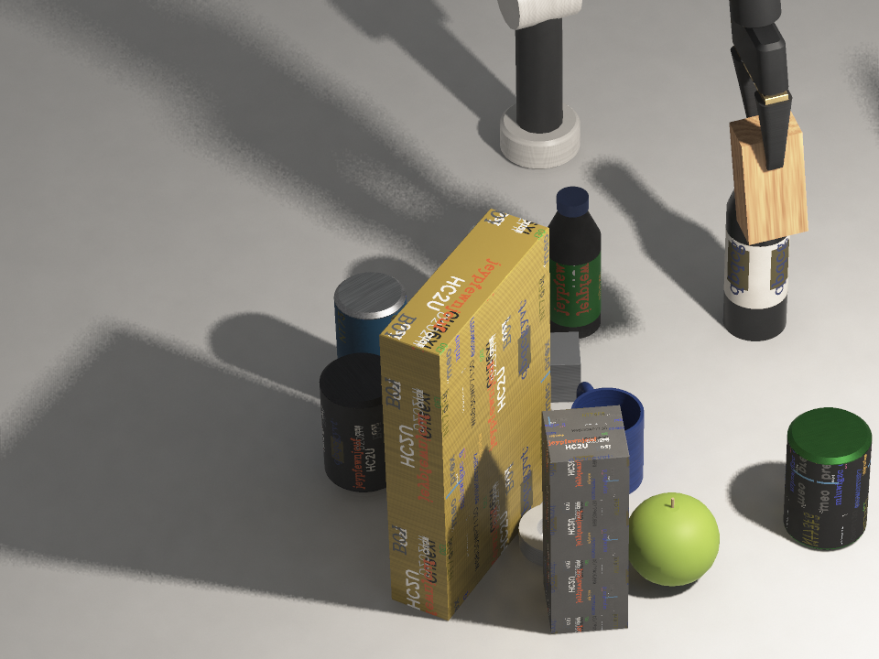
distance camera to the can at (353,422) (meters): 3.36
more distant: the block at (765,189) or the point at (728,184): point at (728,184)
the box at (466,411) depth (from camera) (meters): 3.19
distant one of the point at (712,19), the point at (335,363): point at (712,19)
